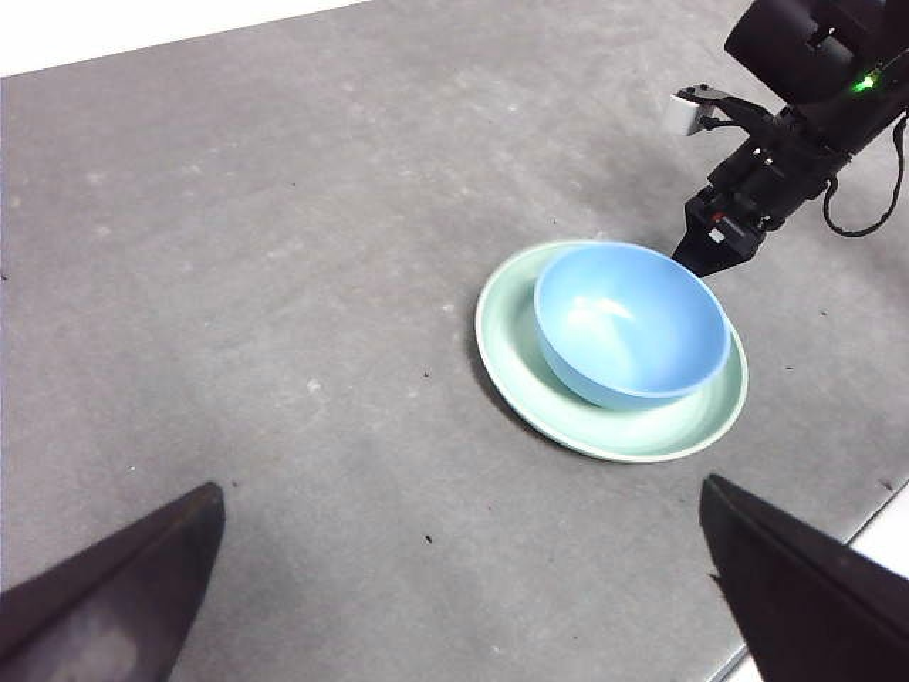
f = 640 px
[request] Confirm or deny: the bowl at <632, 330> is wider than 0.09 m. Write 1 for yes and 0 for no.
[reply] 1
[request] Give me the depth of the bowl at <632, 330>. Round it.
[reply] 0.51 m
